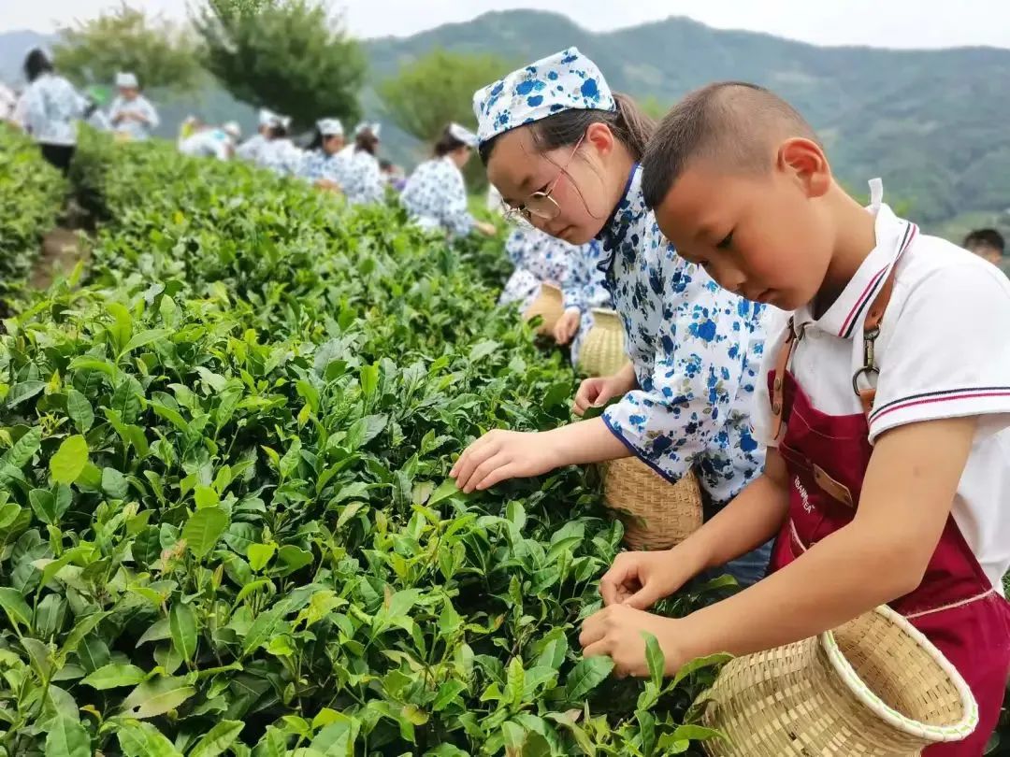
Prompt: Which is nearer to us in this shot, the apron strap at (x=871, y=339) or the bamboo basket at (x=652, y=504)?
Response: the apron strap

Prompt: How far away from the viewer does the girl at (x=648, y=290) sit?
Response: 1.87 m

Prompt: Less than 3 m between the lens and the spot at pixel (x=975, y=332)? Write 1 for yes and 0 for no.
Response: 1

Prompt: I'd like the distance from the camera to the spot at pixel (x=184, y=447).
Response: 1.58 m

Prompt: I want to know how far the spot at pixel (x=722, y=327) is from the camera.
Response: 1.74 m

Prompt: The girl at (x=648, y=290) to the bamboo basket at (x=652, y=504), how far?
Response: 0.32 m

